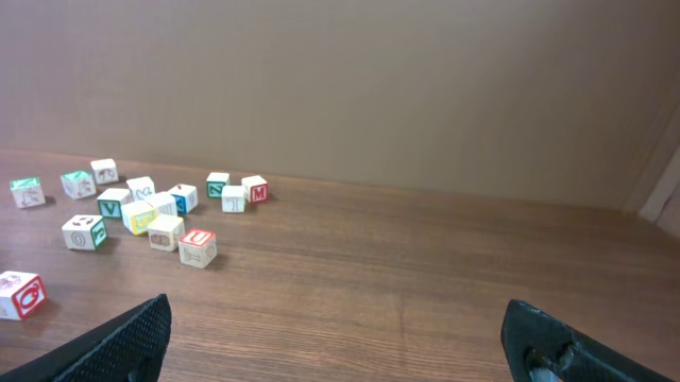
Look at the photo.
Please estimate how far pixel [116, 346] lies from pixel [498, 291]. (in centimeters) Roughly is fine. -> Looks like 41 centimeters.
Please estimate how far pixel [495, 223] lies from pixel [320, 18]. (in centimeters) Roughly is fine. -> Looks like 42 centimeters.
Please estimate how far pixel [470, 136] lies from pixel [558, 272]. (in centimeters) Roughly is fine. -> Looks like 26 centimeters.
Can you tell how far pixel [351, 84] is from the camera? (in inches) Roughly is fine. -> Maybe 22 inches.
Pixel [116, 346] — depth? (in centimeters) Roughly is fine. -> The depth is 7 centimeters.
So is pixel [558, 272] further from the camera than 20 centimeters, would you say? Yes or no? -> yes
